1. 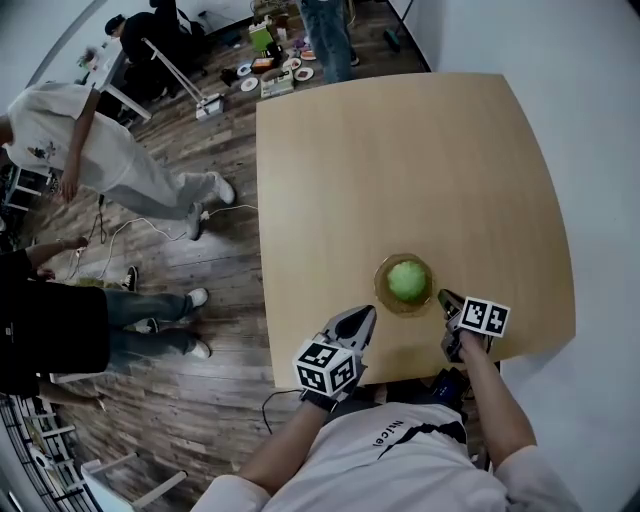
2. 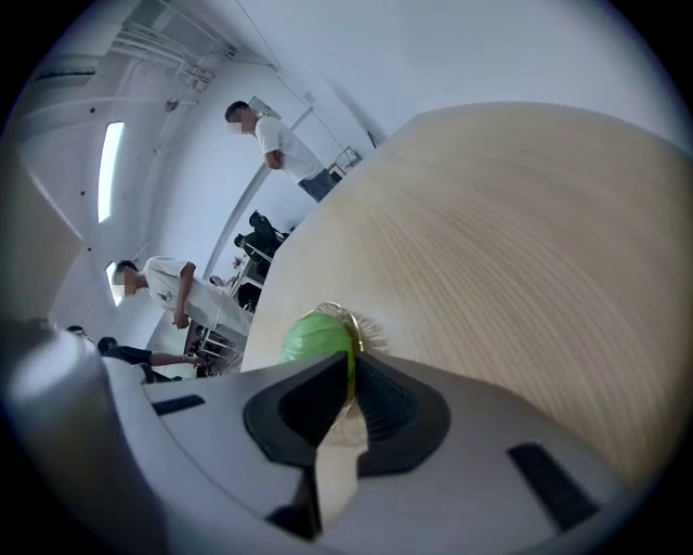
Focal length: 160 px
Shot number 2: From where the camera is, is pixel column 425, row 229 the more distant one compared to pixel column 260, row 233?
no
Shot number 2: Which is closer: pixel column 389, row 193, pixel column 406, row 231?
pixel column 406, row 231
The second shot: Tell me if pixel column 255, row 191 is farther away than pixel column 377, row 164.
yes
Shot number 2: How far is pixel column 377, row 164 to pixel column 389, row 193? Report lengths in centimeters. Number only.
24.9
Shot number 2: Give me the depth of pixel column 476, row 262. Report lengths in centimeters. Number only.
13.9
